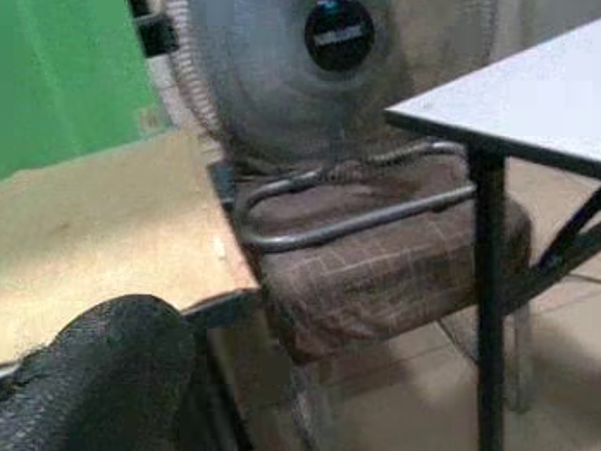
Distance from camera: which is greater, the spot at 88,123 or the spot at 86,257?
The spot at 88,123.
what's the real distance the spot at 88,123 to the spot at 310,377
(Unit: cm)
49.7 centimetres.
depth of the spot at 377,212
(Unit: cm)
98.4 centimetres.
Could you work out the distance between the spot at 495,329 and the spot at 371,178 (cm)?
43.2 centimetres.
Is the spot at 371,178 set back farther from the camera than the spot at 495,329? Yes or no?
Yes.
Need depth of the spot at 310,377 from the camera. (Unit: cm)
99.7 centimetres.
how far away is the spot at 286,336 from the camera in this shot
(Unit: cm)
92.9 centimetres.
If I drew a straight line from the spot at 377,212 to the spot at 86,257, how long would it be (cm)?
56.1 centimetres.
